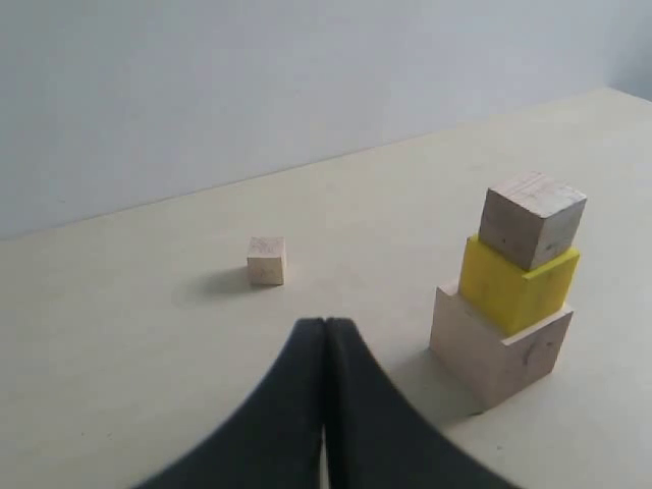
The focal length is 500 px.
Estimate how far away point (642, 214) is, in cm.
66.8
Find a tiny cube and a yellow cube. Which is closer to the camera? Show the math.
Tiny cube: pixel (266, 257), depth ~ 55.1 cm
Yellow cube: pixel (512, 295), depth ~ 37.9 cm
Depths: 37.9 < 55.1
Closer to the camera: yellow cube
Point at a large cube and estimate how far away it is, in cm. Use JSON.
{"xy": [496, 366], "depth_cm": 40.9}
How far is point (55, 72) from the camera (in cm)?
58.4
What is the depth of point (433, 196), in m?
0.721
